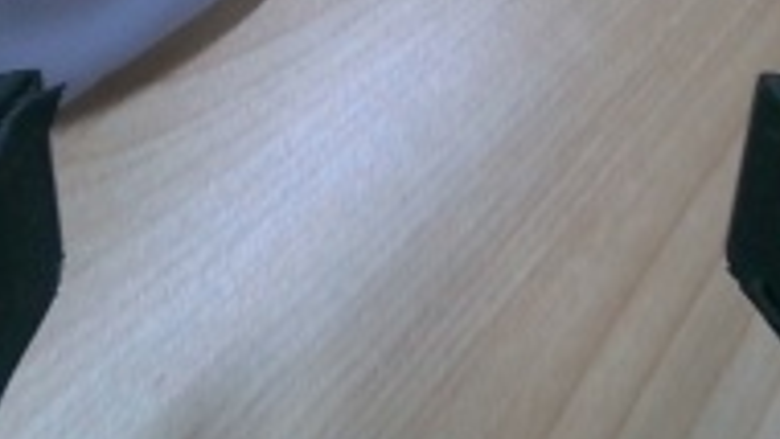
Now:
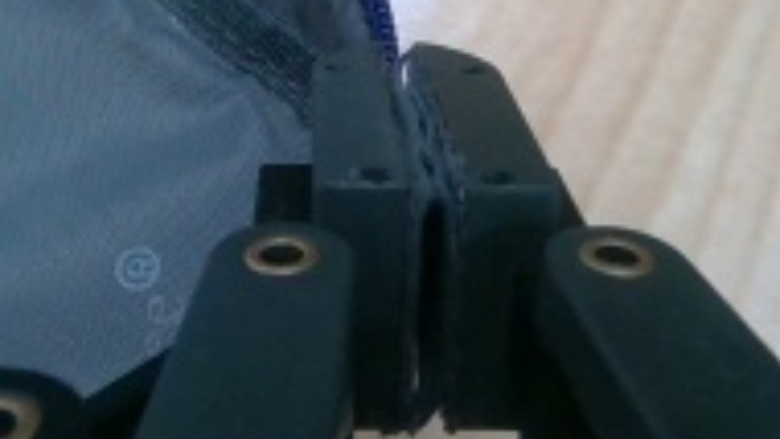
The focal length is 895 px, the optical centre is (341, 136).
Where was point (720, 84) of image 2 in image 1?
out of view
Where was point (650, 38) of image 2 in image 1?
out of view
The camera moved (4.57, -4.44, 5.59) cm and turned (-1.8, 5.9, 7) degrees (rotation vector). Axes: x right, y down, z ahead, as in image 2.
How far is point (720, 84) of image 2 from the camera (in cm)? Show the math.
Same point in image 1: out of view, so can't triangulate
Depth by eye ≈ 16.3 cm
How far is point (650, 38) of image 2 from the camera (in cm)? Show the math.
Same point in image 1: out of view, so can't triangulate
Depth by eye ≈ 16.6 cm
